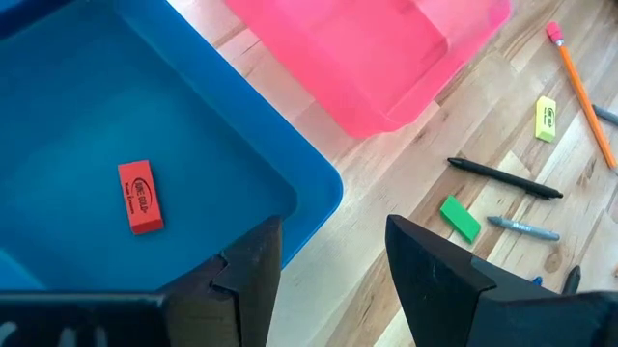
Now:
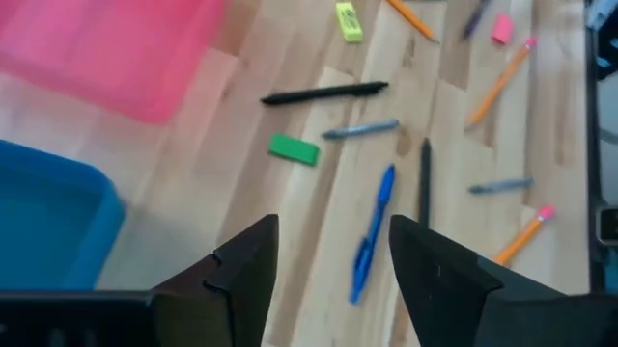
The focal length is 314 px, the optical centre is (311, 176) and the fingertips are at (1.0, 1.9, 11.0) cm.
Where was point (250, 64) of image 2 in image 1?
[448, 117]
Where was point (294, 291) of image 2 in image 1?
out of view
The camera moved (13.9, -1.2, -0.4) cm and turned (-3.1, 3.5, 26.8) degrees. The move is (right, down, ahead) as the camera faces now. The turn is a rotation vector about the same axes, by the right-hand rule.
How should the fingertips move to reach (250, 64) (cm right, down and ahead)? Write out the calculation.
Same point in image 1: (448, 117)
Lens distortion: small
With the camera's turn undone = (448, 117) rotated by (3.1, -3.5, -26.8) degrees = (384, 50)
Disparity in x = 384 - 250 = 134 px
Pixels from centre = 384 - 311 = 73 px
Depth = (focal length * move right - pixels from centre * move ahead) / disparity = (314 * 13.9 - 73 * (-0.4)) / 134 = (4364.6 - (-29.2)) / 134 = 4393.8 / 134 = 32.8 cm
Right of the camera = (x - centre x) * depth / focal length = (250 - 311) * 32.8 / 314 = -6.4 cm
Down from the camera = (y - centre y) * depth / focal length = (64 - 176) * 32.8 / 314 = -11.7 cm
From the fingertips = (right, down, depth) - fingertips = (-6.4, -11.7, 32.8) - (1.0, 1.9, 11.0) = (-7.4, -13.6, 21.8) cm
If I closed now, would that point be between the fingertips? no
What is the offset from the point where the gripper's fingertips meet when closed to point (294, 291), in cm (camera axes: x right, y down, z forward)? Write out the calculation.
Same point in image 1: out of view, so can't triangulate
Estimated depth: about 27.7 cm
Right of the camera = (x - centre x) * depth / focal length = (294 - 311) * 27.7 / 314 = -1.5 cm
Down from the camera = (y - centre y) * depth / focal length = (291 - 176) * 27.7 / 314 = 10.1 cm
From the fingertips = (right, down, depth) - fingertips = (-1.5, 10.1, 27.7) - (1.0, 1.9, 11.0) = (-2.5, 8.2, 16.7) cm
If I closed now, would that point be between the fingertips? no
